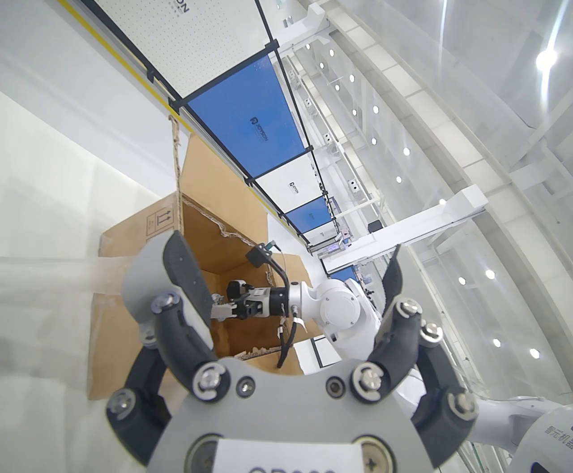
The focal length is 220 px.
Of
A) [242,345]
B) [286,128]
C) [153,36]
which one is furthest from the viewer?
[286,128]

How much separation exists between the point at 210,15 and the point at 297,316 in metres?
2.26

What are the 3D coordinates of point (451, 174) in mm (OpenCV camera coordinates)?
(3799, -1467, 4932)

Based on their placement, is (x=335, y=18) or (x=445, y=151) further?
(x=335, y=18)

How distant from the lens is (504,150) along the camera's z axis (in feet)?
13.62

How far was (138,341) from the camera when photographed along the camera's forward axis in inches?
9.01

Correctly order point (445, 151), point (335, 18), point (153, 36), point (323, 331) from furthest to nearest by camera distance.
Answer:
point (335, 18) > point (445, 151) > point (153, 36) > point (323, 331)

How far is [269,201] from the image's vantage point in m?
3.75

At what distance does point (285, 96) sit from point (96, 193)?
95.44 inches

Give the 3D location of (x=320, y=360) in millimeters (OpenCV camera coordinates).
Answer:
(418, 1770, 3021)

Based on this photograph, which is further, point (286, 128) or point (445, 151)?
point (445, 151)

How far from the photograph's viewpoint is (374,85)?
19.592ft

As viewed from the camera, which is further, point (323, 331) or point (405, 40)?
point (405, 40)

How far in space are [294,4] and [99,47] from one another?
7.22 metres

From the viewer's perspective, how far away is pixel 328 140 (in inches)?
271.19

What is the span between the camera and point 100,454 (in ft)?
0.72

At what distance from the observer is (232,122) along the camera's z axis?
234.9cm

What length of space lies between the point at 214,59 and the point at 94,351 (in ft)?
7.66

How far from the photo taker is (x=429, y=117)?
16.092 ft

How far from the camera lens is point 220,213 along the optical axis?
0.39 metres

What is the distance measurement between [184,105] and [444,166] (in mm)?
5640

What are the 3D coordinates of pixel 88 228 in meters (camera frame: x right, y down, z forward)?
(-0.319, -0.013, 0.320)

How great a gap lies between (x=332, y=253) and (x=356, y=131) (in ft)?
14.34
